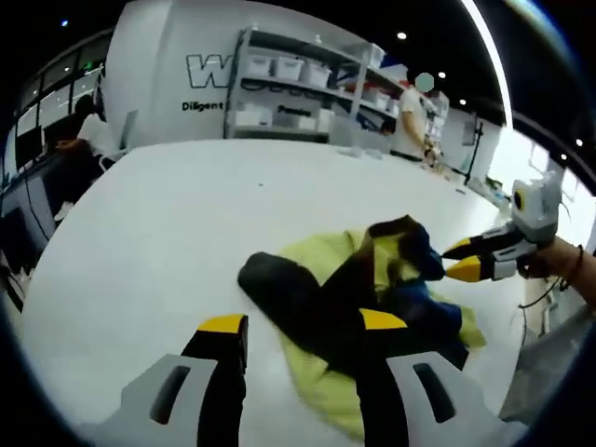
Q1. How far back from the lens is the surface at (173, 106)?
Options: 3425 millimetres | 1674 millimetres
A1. 1674 millimetres

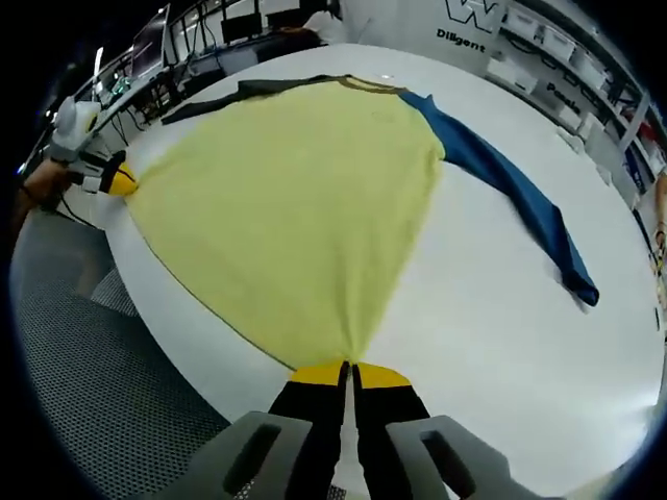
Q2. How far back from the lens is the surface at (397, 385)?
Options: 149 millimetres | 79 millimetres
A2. 79 millimetres

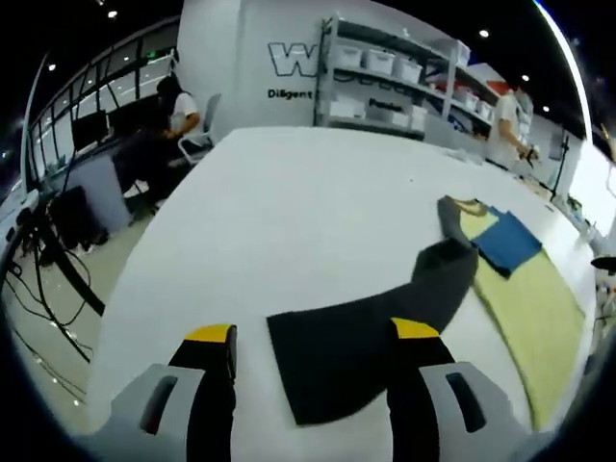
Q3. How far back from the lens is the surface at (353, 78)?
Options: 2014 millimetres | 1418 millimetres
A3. 2014 millimetres

